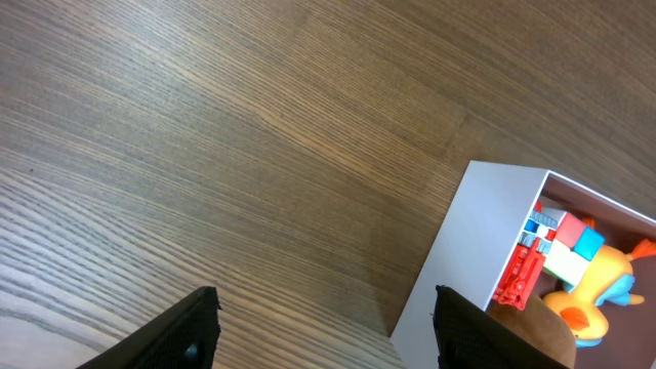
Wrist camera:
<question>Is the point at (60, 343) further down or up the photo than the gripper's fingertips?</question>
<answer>In the photo, the point at (60, 343) appears further down.</answer>
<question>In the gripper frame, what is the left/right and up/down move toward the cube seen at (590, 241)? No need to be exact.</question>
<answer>It's 225 millimeters right and 95 millimeters down.</answer>
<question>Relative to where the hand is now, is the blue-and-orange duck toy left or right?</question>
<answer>My answer: right.</answer>
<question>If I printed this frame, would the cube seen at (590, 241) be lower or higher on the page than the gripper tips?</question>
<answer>The cube seen at (590, 241) is higher in the frame.</answer>
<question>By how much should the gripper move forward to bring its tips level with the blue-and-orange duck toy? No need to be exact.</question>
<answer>159 millimeters from the fingertips.</answer>
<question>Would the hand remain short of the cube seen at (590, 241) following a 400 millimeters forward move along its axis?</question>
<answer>no</answer>
